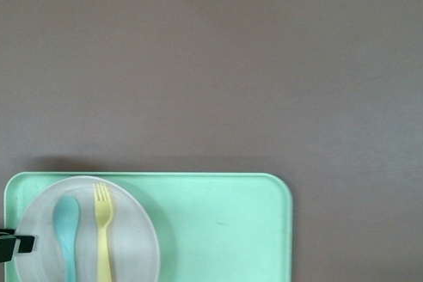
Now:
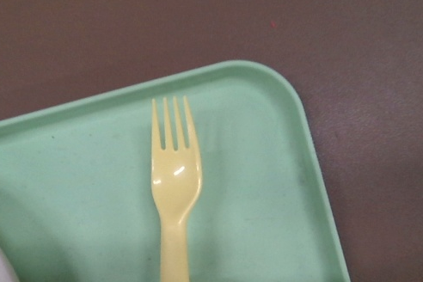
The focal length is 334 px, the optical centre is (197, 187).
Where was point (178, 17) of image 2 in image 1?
[250, 139]
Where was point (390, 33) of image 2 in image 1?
[346, 172]
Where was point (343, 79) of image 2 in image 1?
[317, 188]
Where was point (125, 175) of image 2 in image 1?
[209, 205]
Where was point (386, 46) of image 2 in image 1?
[342, 178]
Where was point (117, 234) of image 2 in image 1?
[199, 228]
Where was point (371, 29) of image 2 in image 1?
[338, 168]
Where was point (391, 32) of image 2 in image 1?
[347, 172]
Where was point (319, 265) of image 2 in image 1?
[281, 265]
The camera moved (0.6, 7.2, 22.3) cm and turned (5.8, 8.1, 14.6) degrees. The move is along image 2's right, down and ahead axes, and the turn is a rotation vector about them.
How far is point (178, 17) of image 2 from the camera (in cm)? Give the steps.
Same point in image 1: (250, 139)
Lens distortion: small
Without the rotation = (250, 139) rotated by (-5.8, -8.1, -14.6) degrees = (193, 168)
Shift in y = 168 - 17 = 151 px
Pixels from centre = 168 - 187 = -19 px
Depth = (focal length * move down - pixels from centre * move ahead) / shift = (334 * 7.2 - (-19) * 22.3) / 151 = (2404.8 - (-423.7)) / 151 = 2828.5 / 151 = 18.7 cm
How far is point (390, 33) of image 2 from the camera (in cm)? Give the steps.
Same point in image 1: (346, 172)
Lens distortion: small
Without the rotation = (346, 172) rotated by (-5.8, -8.1, -14.6) degrees = (288, 176)
Shift in y = 176 - 33 = 143 px
Pixels from centre = 176 - 187 = -11 px
Depth = (focal length * move down - pixels from centre * move ahead) / shift = (334 * 7.2 - (-11) * 22.3) / 143 = (2404.8 - (-245.3)) / 143 = 2650.1 / 143 = 18.5 cm
